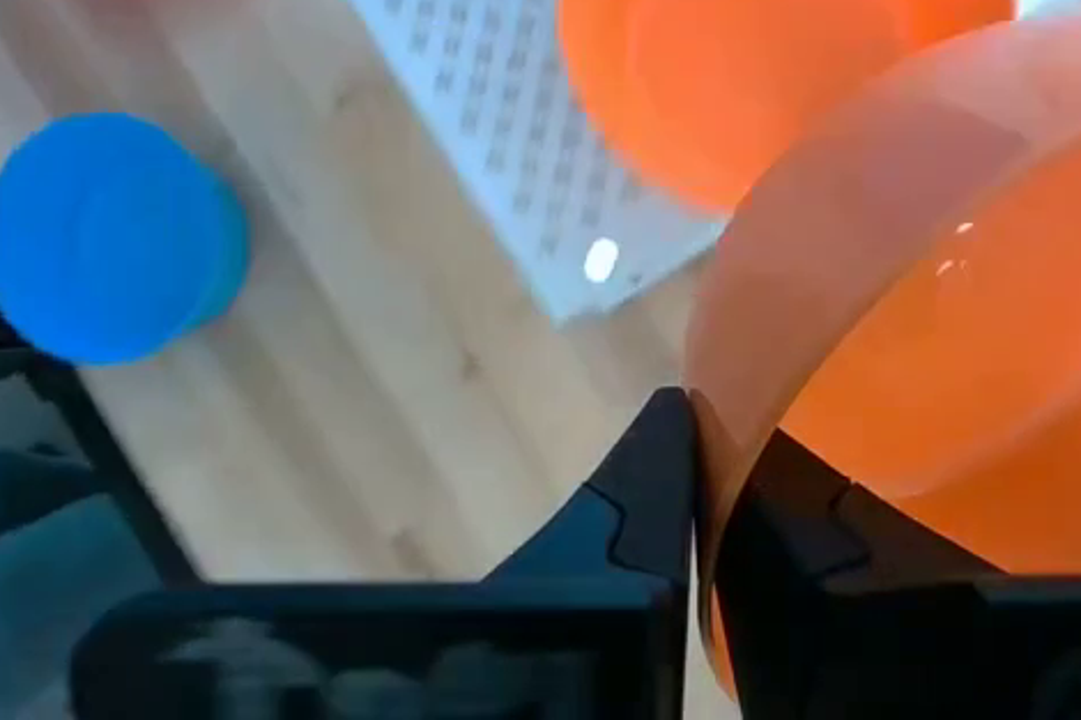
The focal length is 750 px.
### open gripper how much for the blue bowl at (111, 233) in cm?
11.7 centimetres.

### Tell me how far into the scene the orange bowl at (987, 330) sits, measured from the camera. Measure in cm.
13.7 centimetres.

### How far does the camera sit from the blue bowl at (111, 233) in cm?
38.9 centimetres.

